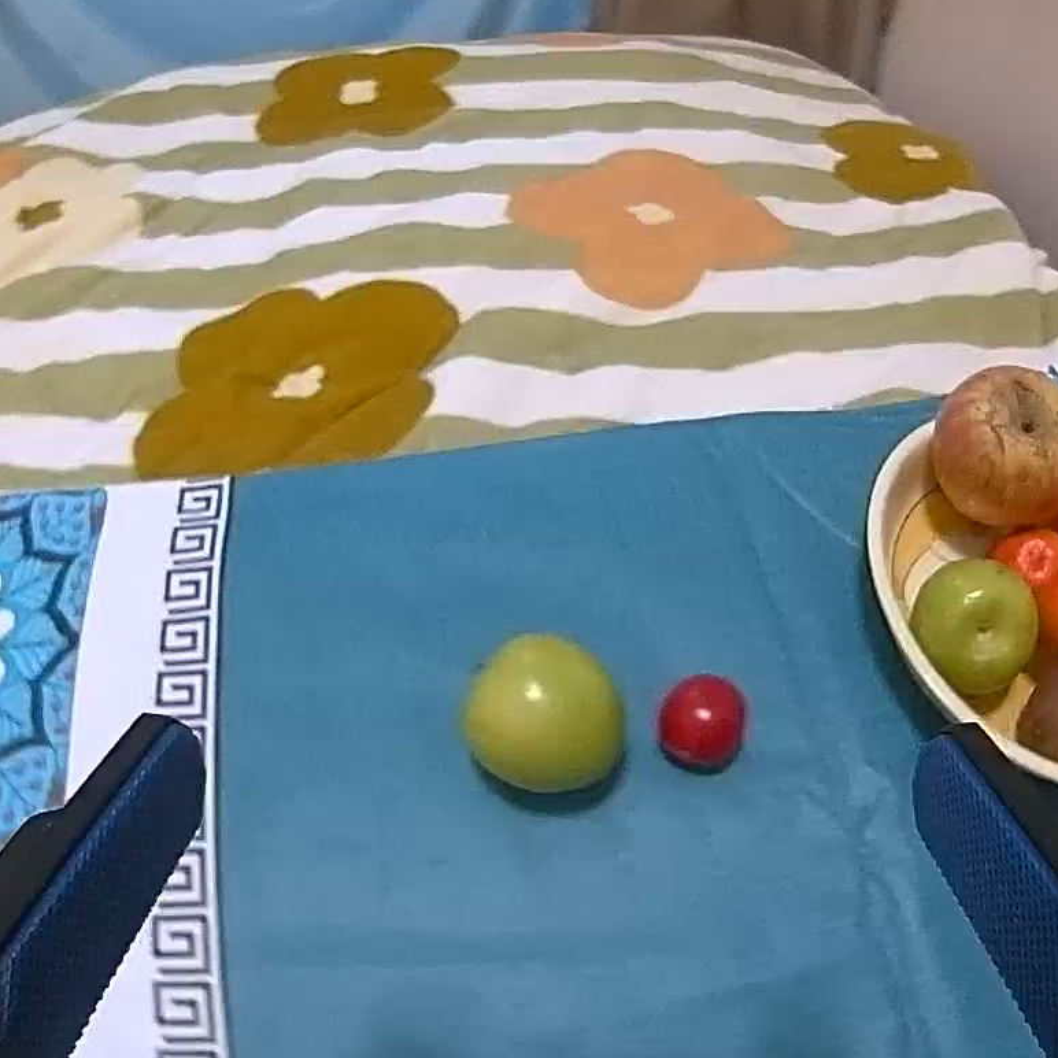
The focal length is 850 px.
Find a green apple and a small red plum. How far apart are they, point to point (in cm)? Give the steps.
Green apple: pixel (546, 710), depth ≈ 25.5 cm
Small red plum: pixel (702, 721), depth ≈ 28.0 cm
Offset in the image plane ≈ 5.4 cm
Depth offset = 28.0 − 25.5 = 2.5 cm
Distance = √(offset in the image plane² + depth offset²) = √(5.4² + 2.5²) = 6.0 cm
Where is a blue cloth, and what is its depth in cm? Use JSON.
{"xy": [569, 1014], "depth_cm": 23.1}
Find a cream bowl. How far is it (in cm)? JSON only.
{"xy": [891, 521], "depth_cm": 34.5}
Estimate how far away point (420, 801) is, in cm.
27.9
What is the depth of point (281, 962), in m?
0.235
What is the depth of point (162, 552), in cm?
34.0
